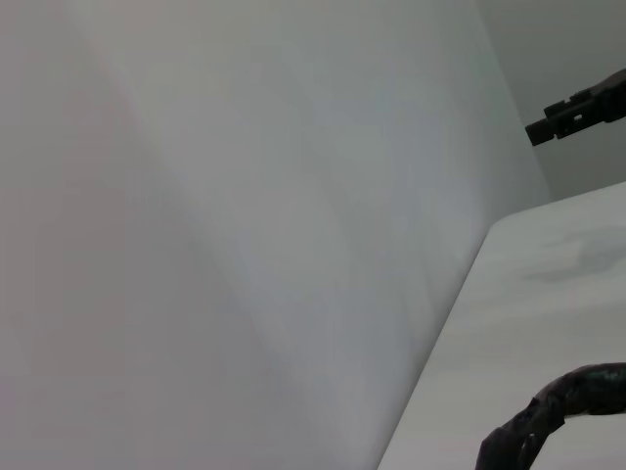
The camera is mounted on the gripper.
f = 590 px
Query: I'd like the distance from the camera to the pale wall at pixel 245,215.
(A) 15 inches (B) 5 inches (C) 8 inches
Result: A
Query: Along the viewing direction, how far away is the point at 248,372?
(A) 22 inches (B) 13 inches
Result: B
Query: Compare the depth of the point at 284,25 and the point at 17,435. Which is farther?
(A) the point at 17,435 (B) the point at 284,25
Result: B
